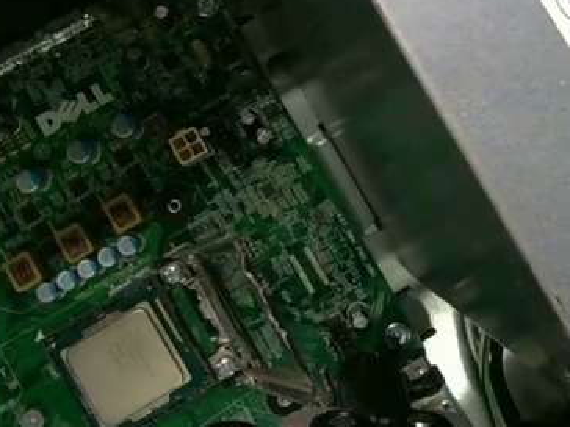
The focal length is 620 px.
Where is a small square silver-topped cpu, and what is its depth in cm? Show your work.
Pixel: (129, 368)
Edges: (80, 390), (172, 342)
Apparent size = sqrt((172 - 80)**2 + (390 - 342)**2) = 104 px
Physical size ~ 3.3 cm
Distance = focal length * physical size / apparent size = 620 * 3.3 / 104 = 19.7 cm
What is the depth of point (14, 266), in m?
0.200
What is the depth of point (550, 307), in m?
0.077
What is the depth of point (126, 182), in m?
0.212
